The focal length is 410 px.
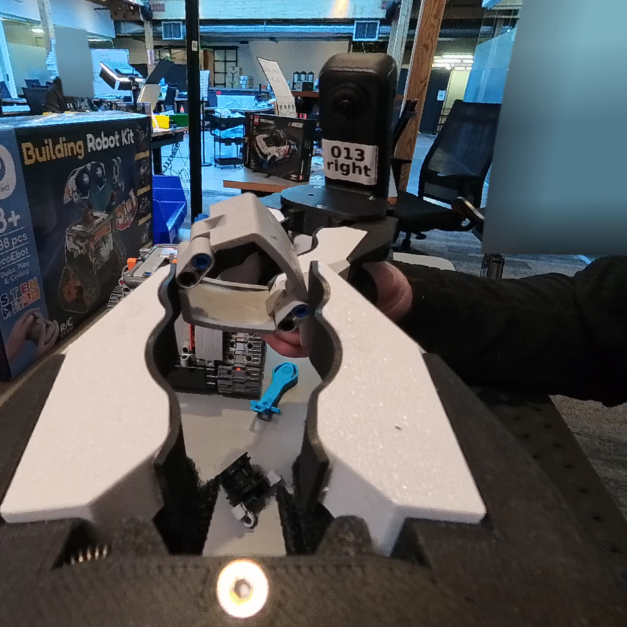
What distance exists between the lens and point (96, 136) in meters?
0.410

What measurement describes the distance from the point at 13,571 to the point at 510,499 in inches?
2.87

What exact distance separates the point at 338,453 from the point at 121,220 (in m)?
0.510

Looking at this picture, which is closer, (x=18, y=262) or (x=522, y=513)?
(x=522, y=513)

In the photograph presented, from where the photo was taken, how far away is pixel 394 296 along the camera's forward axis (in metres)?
0.288

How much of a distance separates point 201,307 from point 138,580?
9.8cm

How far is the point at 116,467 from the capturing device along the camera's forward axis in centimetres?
6.3

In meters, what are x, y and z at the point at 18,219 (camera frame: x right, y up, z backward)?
(-0.262, 0.084, -0.320)

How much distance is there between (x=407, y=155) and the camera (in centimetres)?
384.6

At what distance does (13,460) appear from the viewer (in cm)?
6.1

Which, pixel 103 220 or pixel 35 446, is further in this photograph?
pixel 103 220

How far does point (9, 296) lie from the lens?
0.325 meters

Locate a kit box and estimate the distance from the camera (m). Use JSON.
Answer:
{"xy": [34, 233], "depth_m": 0.342}

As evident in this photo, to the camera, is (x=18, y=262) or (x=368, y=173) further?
(x=18, y=262)

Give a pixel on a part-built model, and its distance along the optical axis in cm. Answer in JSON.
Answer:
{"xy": [218, 353], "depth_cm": 34.1}

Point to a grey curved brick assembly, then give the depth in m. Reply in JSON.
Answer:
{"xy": [233, 269], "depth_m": 0.149}

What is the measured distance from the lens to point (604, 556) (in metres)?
0.274

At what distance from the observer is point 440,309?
0.350 m

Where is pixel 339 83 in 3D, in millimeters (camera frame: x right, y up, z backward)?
(13, 136, -243)

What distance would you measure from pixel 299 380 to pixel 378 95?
265 mm
